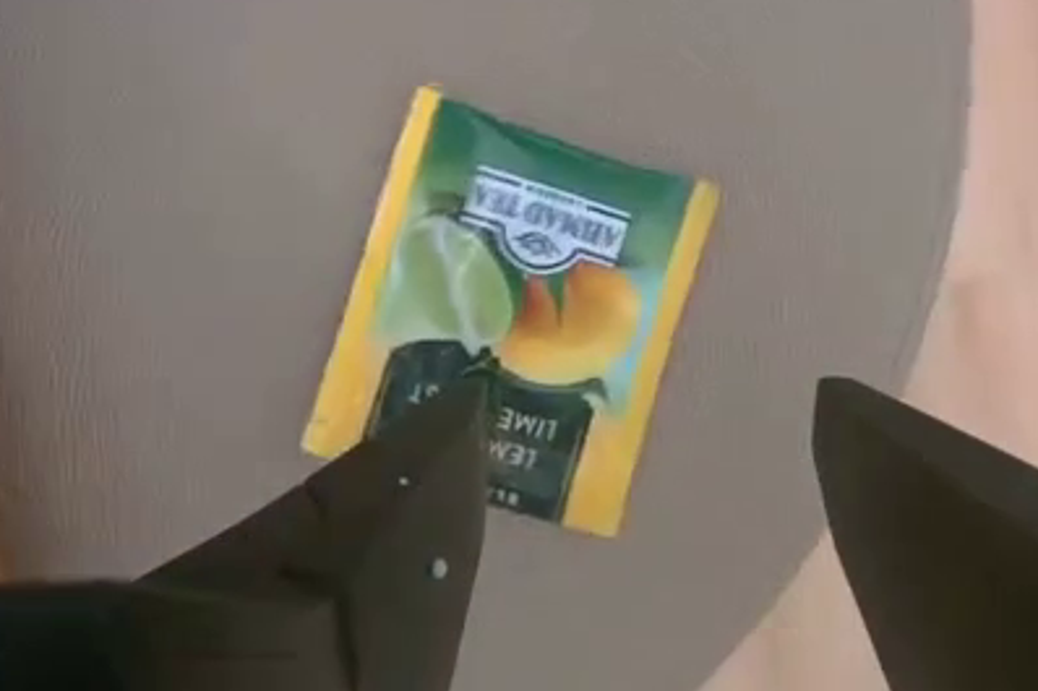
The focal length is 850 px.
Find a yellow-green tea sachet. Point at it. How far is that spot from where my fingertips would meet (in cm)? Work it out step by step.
Where the fingertips would meet: pixel (663, 411), depth ≈ 10.9 cm
Yellow-green tea sachet: pixel (533, 246), depth ≈ 17.4 cm
Ahead = object depth - fingertip depth = 17.4 - 10.9 = 6.5 cm
Right of the fingertips ≈ -2.0 cm
Down from the fingertips ≈ -2.3 cm
Total distance = √(ahead² + right² + down²) = √(6.5² + (-2.0)² + (-2.3)²) = 7.2 cm
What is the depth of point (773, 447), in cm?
18.2
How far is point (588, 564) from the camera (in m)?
0.178
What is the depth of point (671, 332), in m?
0.177
